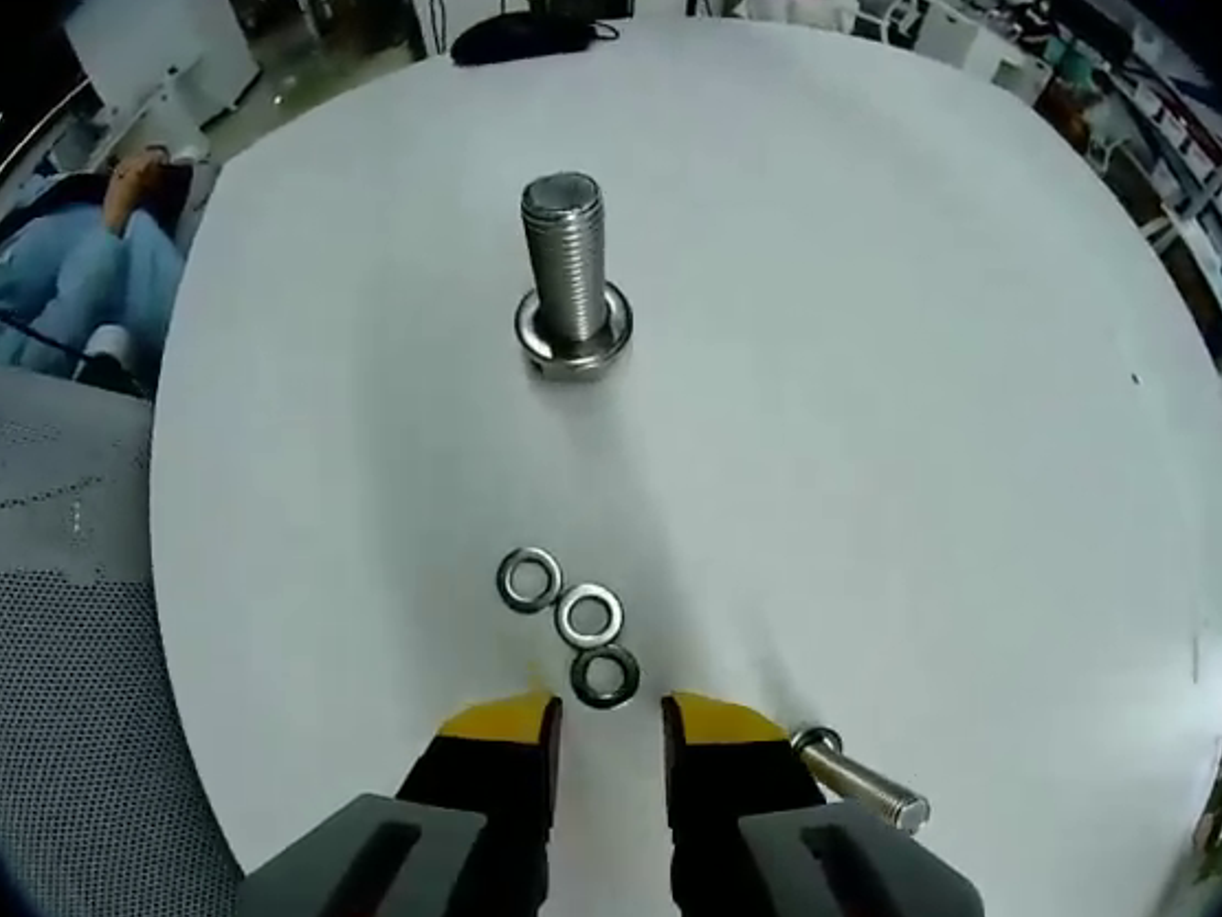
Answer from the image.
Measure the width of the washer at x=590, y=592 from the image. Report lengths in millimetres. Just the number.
18
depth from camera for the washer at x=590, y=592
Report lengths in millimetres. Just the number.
130
